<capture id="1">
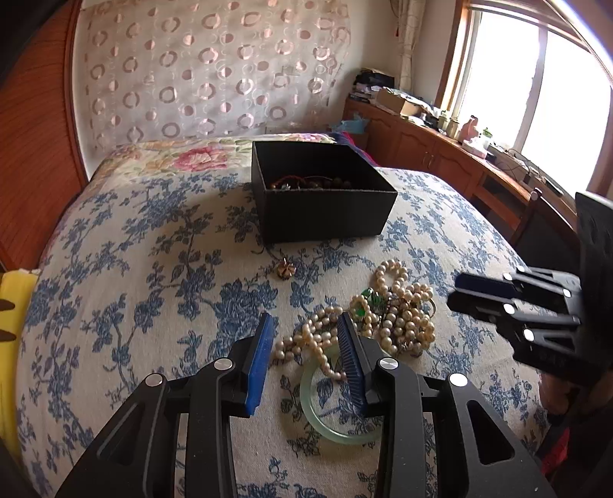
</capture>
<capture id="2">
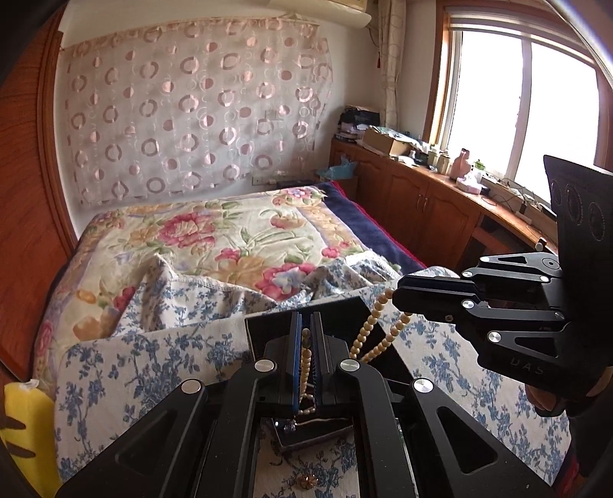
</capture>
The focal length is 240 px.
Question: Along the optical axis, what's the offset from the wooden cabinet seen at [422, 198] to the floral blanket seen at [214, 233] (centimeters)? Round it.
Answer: Roughly -40 centimetres

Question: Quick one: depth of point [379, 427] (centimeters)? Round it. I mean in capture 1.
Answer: Roughly 12 centimetres

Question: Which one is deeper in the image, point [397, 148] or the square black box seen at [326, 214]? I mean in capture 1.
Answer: Point [397, 148]

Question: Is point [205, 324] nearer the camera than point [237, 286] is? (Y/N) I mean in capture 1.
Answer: Y

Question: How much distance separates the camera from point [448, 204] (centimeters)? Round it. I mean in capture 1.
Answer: Roughly 35 centimetres

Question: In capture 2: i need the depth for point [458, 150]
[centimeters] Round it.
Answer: Roughly 147 centimetres

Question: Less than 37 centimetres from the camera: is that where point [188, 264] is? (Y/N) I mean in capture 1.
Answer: Y

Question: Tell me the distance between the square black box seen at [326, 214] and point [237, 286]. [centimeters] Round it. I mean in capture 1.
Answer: Roughly 10 centimetres

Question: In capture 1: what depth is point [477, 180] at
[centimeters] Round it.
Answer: Roughly 101 centimetres

